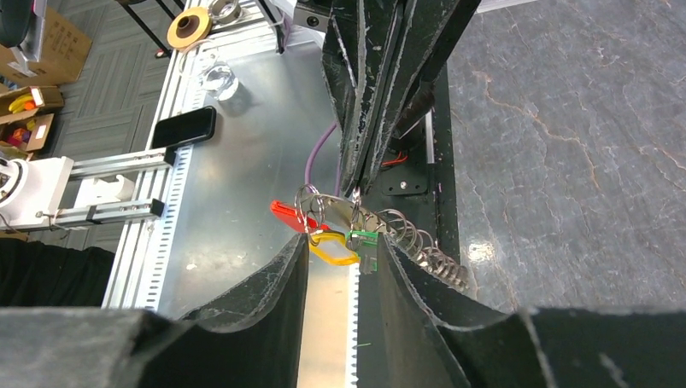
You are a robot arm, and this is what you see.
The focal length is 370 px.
At what distance from the camera does the spot at pixel (313, 81) appear?
A: 199mm B: 1328mm C: 705mm D: 375mm
C: 705mm
What's the camera depth reading for the spot at pixel (608, 144)?
A: 1033mm B: 497mm C: 239mm D: 2146mm
B: 497mm
Next, the distance between the spot at pixel (513, 62) and the spot at pixel (608, 144).
A: 193mm B: 93mm
A: 193mm
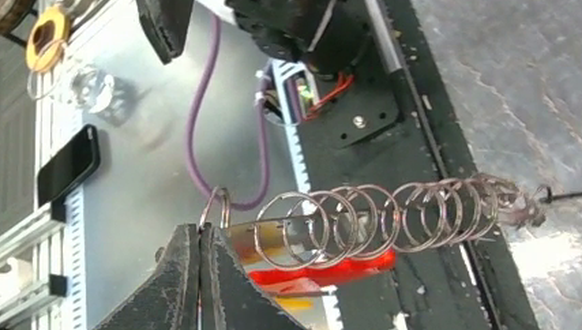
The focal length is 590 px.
At what distance from the camera does the spot at pixel (293, 56) appear?
A: 496mm B: 232mm C: 108mm
A: 496mm
What's the camera depth reading for the spot at pixel (274, 40)?
A: 240mm B: 122mm C: 475mm
C: 475mm
Next, the distance between the spot at pixel (352, 128) and the spot at pixel (274, 40).
A: 66mm B: 117mm
B: 117mm
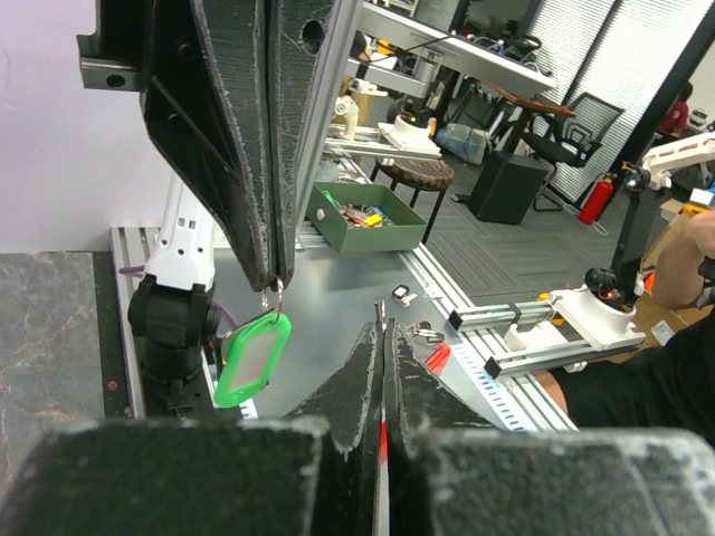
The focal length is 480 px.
At what distance from the camera does the spot at pixel (335, 414) appear?
A: 170mm B: 78mm
B: 78mm
What's the camera depth reading for the spot at pixel (619, 262)?
A: 830mm B: 1515mm
A: 830mm
Next, the distance between the spot at pixel (323, 206) and the spot at pixel (549, 237).
A: 9813mm B: 5271mm C: 1521mm D: 2832mm
D: 2832mm
